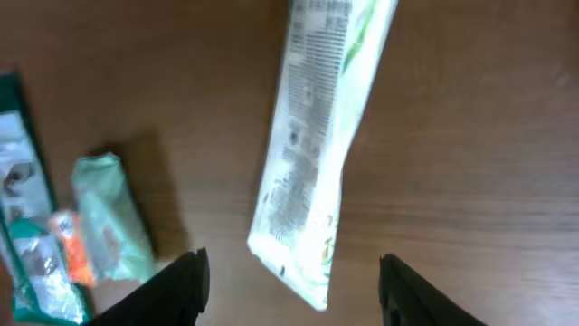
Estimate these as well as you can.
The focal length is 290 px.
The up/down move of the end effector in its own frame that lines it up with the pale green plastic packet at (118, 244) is 9.4 centimetres down.
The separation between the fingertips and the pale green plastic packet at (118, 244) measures 21.1 centimetres.
